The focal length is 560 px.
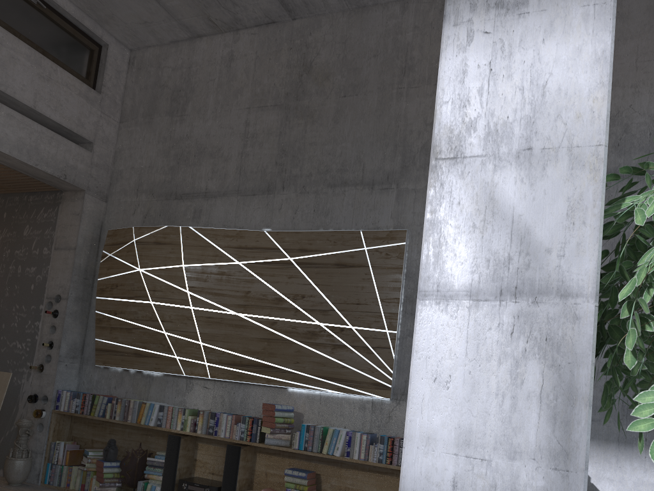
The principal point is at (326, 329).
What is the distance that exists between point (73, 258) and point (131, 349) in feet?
4.16

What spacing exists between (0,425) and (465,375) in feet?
21.2

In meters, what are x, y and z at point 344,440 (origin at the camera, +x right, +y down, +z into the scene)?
(0.15, 0.93, 4.72)

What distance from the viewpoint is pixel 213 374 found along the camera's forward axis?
557 centimetres

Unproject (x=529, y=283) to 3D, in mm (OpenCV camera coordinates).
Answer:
(465, -107, 1288)

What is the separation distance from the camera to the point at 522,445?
1245 millimetres

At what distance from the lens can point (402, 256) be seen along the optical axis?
5.00 meters

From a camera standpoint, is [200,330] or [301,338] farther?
[200,330]

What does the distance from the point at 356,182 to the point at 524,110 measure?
4065 mm

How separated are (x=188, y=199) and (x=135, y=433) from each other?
257 centimetres

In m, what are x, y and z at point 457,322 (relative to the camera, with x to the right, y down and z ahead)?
(0.31, -0.02, 1.34)

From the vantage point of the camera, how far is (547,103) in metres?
1.33

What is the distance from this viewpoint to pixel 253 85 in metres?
5.96

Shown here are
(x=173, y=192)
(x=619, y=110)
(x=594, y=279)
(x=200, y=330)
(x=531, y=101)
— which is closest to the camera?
(x=594, y=279)

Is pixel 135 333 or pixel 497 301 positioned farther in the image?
pixel 135 333

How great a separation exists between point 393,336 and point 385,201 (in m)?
1.27

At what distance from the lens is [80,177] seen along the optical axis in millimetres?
6215

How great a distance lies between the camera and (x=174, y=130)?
631 cm

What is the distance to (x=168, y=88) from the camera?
643 centimetres

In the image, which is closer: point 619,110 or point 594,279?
point 594,279

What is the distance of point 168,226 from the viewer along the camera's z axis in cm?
580

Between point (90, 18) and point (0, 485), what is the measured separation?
511 cm

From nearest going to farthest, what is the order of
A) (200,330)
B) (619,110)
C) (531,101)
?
1. (531,101)
2. (619,110)
3. (200,330)
